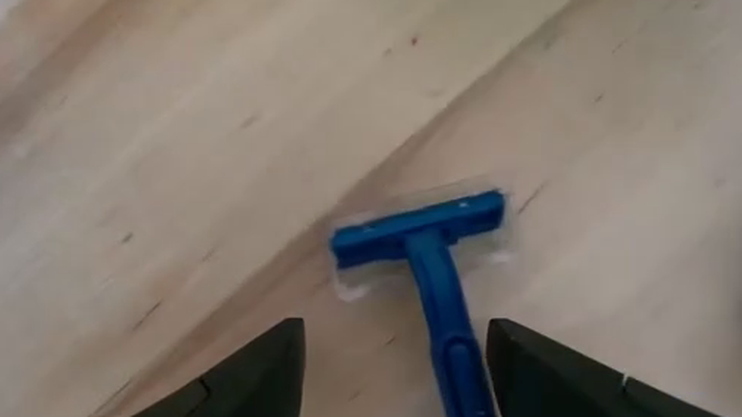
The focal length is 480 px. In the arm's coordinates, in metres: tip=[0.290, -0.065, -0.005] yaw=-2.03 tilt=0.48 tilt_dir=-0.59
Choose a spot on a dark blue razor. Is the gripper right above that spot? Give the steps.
Dark blue razor: at (413, 235)
Going straight down, the gripper lands at: (395, 342)
Offset right in the picture ~ 0.002 m
Offset up in the picture ~ 0.025 m
Picture right, in the arm's axes = (cos(yaw), sin(yaw)) = (cos(-2.03), sin(-2.03)) = (-0.443, -0.896)
Picture up, in the arm's axes = (-sin(yaw), cos(yaw)) = (0.896, -0.443)
Move = offset right * picture right + offset up * picture up = 0.002 * (-0.443, -0.896) + 0.025 * (0.896, -0.443) = (0.022, -0.013) m
Goal = tip + move = (0.290, -0.065) + (0.022, -0.013) = (0.312, -0.078) m
Length of the move = sqrt(0.022**2 + (-0.013)**2) = 0.026 m
Lined up (within 0.02 m)? 0.026 >= 0.02, so no
